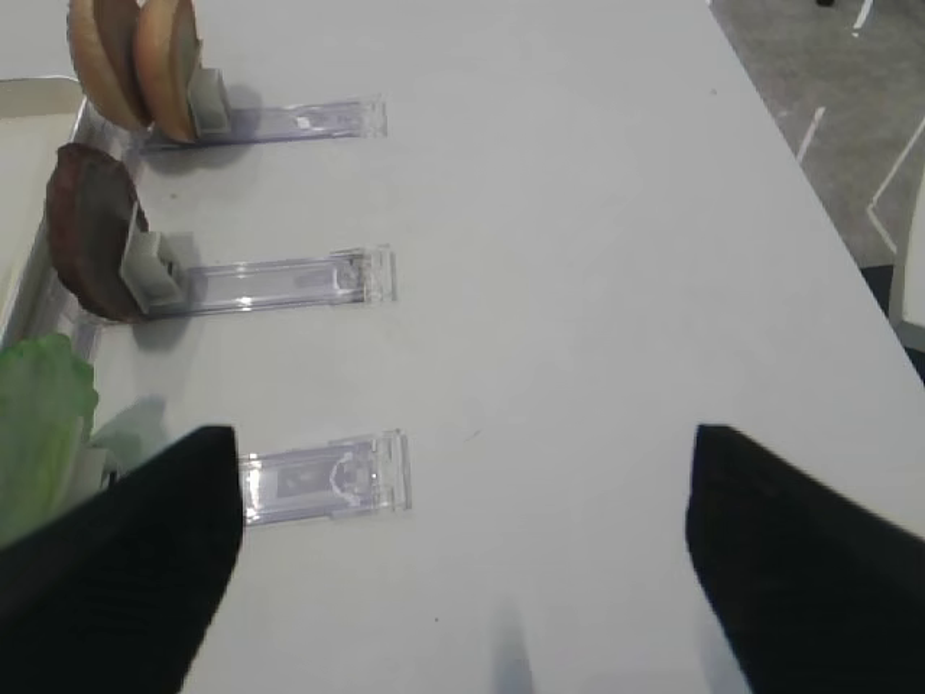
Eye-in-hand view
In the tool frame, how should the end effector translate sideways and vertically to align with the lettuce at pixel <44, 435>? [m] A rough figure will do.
left 0.17; down 0.08

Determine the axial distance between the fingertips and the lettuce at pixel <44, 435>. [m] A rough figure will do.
0.15

